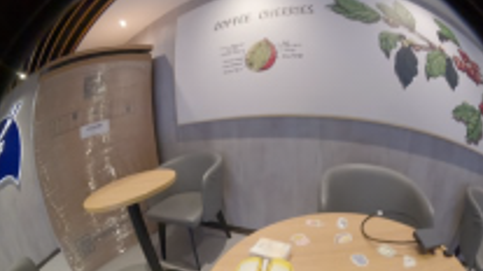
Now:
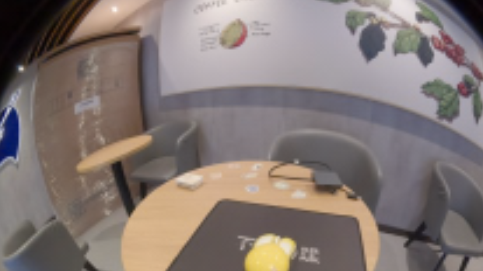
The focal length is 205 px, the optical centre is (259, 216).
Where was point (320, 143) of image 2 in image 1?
[366, 179]
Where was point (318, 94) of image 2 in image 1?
[357, 124]
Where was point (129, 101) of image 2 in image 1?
[142, 129]
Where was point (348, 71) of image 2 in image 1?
[386, 98]
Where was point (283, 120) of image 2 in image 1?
[320, 153]
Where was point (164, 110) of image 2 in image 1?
[182, 141]
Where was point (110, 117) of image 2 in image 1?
[122, 146]
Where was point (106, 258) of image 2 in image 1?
out of view
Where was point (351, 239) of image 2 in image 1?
out of view
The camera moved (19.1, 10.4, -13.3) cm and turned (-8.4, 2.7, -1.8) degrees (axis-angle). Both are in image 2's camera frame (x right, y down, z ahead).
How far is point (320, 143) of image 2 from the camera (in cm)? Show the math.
Match in image 1: (366, 179)
Lens distortion: too large to triangulate
Depth by eye ≈ 114.8 cm
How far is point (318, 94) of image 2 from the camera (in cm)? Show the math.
Match in image 1: (357, 124)
Lens distortion: too large to triangulate
Depth by eye ≈ 116.7 cm
